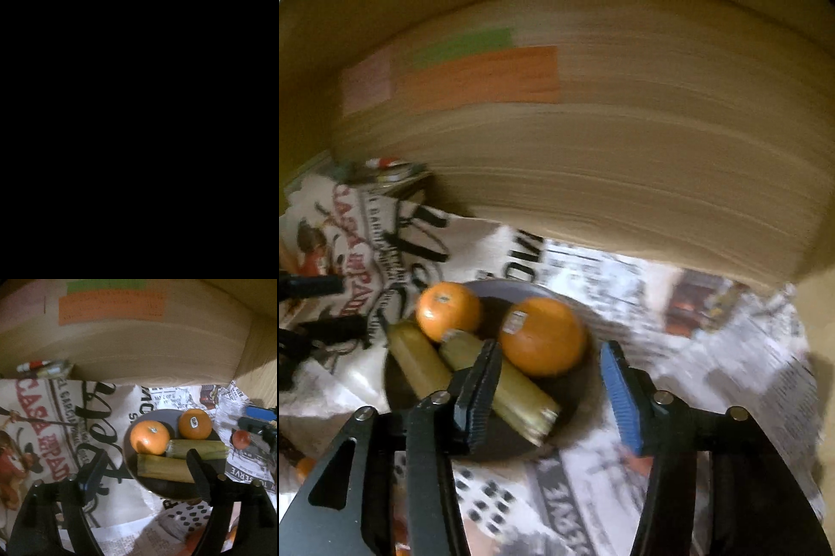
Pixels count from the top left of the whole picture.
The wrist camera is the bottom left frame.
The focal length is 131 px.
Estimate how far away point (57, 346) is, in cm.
18.3
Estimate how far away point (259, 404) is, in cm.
30.7
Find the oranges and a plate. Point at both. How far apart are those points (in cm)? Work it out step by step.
Oranges: at (149, 437), depth ≈ 19.2 cm
Plate: at (169, 490), depth ≈ 16.6 cm
Gap across the image ≈ 8.0 cm
Depth gap = 19.2 - 16.6 = 2.6 cm
Straight-line distance = √(gap across the image² + depth gap²) = √(8.0² + 2.6²) = 8.4 cm
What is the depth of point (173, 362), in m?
0.299
